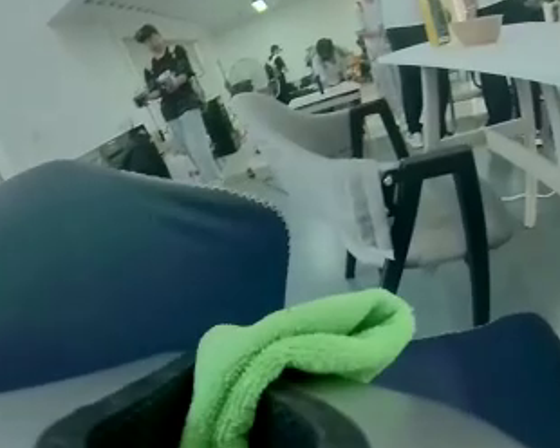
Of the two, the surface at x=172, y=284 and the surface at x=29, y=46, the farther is the surface at x=29, y=46.
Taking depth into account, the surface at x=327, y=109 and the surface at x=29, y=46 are 2.7m apart.
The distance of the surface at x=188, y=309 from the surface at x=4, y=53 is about 2.8m.
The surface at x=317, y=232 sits 1.4m from the camera.
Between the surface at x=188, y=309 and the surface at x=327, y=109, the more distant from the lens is the surface at x=327, y=109.
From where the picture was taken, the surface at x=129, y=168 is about 1.7m away.
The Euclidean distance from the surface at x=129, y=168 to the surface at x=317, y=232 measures 1.4m.
